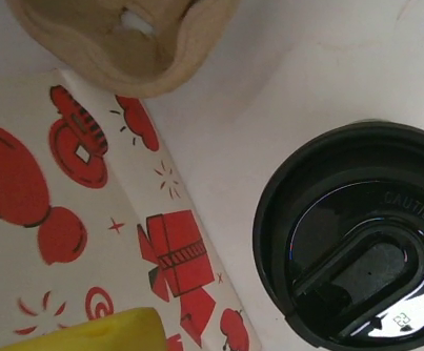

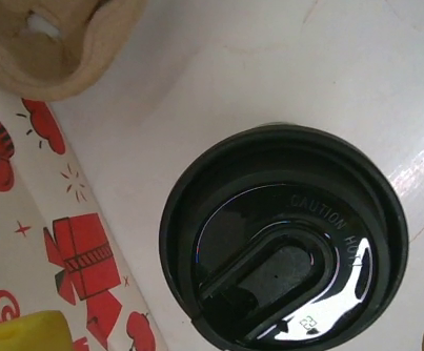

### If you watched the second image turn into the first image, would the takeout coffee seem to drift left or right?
right

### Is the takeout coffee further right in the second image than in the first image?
no

